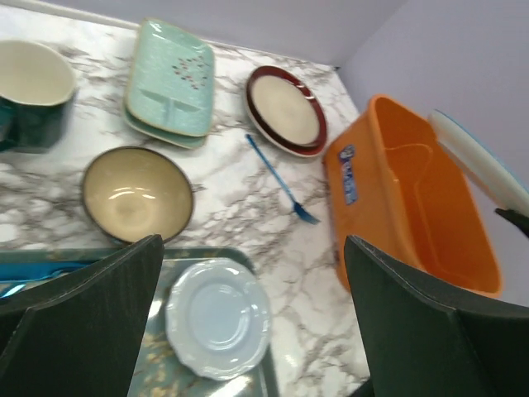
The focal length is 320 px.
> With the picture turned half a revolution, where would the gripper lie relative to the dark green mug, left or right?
left
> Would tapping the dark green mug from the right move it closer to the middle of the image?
no
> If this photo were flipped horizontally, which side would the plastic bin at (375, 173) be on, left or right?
left
